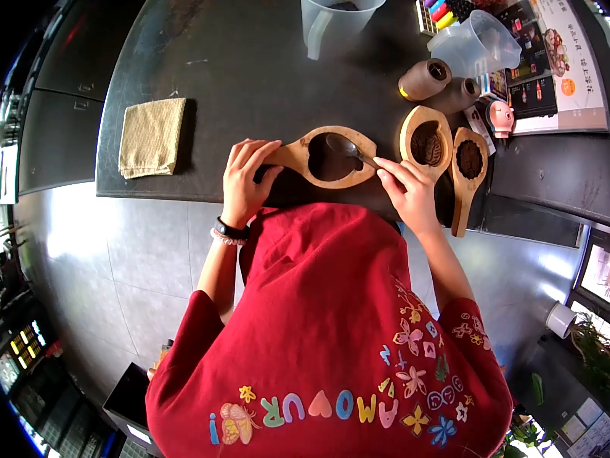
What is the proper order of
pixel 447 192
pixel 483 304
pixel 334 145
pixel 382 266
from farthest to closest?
pixel 483 304
pixel 447 192
pixel 334 145
pixel 382 266

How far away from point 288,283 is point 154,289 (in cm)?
163.6

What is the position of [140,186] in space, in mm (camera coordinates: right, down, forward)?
(-328, -86, 374)

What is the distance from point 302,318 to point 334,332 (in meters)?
0.033

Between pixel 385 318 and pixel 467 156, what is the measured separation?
345 mm

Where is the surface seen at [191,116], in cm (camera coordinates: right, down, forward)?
(-20.6, -20.0, 34.9)

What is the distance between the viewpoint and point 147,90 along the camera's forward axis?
1.079 feet

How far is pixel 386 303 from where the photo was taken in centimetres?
23.2

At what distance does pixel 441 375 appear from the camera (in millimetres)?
164

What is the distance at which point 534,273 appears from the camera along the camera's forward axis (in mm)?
1437

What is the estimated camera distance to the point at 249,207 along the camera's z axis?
1.114ft

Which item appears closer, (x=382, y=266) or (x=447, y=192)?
(x=382, y=266)

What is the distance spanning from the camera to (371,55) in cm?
33.2

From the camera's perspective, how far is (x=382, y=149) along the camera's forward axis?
370mm

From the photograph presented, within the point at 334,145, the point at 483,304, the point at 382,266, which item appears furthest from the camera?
the point at 483,304

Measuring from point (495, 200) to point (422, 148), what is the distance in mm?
225

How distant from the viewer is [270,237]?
1.144ft

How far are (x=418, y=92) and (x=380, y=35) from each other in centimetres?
16.1

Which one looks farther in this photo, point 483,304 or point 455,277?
point 483,304

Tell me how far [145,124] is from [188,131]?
0.105 m

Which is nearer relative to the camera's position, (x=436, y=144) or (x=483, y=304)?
(x=436, y=144)

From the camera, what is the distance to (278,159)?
348 mm

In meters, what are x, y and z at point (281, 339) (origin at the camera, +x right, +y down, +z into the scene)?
(-0.022, 0.096, 0.187)
